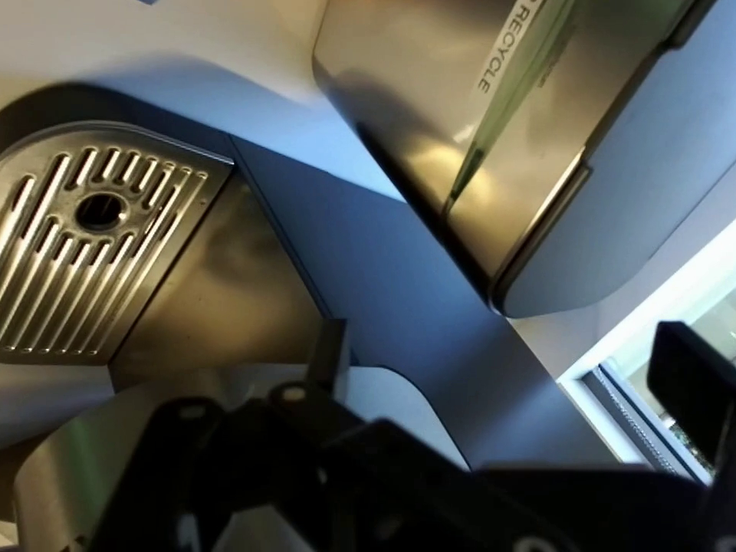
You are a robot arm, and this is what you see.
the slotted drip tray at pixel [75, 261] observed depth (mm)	355
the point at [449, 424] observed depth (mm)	284
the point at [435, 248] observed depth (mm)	473
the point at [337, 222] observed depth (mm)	389
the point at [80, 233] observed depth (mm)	343
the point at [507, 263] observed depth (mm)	248
